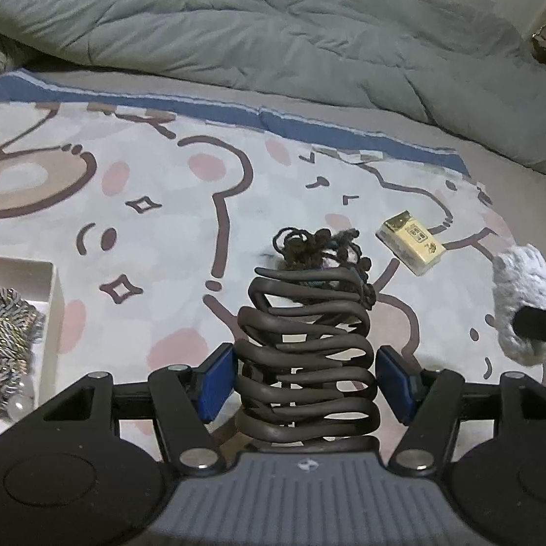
If this photo were flipped top-to-bottom, on which side of centre would the small box at pixel [401, 233] be: right or left? -> Right.
If you pull the small box at pixel [401, 233] toward the centre of the photo, on which side of it are you, right or left? -> Left.
